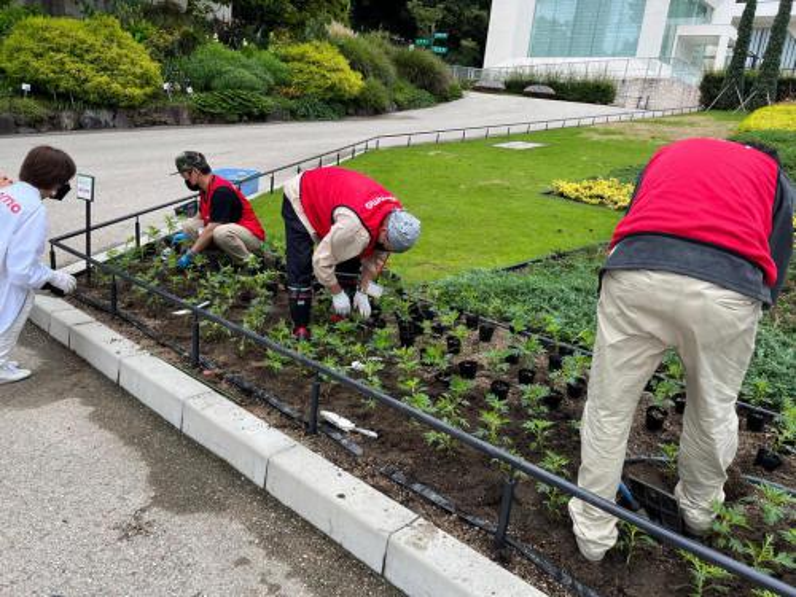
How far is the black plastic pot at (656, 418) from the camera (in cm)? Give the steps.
Opposite edges: (654, 404), (654, 432)
True size ≈ 15.7 cm
Apparent size = 432 − 404 = 28 px
Focal length ≈ 630 px
Depth = focal length × true size / apparent size = 630 × 15.7 / 28 = 353.2 cm
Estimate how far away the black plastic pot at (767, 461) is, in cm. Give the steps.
Opposite edges: (756, 452), (782, 465)
True size ≈ 15.0 cm
Apparent size = √((782 − 756)² + (465 − 452)²) = 29 px
Depth = focal length × true size / apparent size = 630 × 15.0 / 29 = 325.9 cm
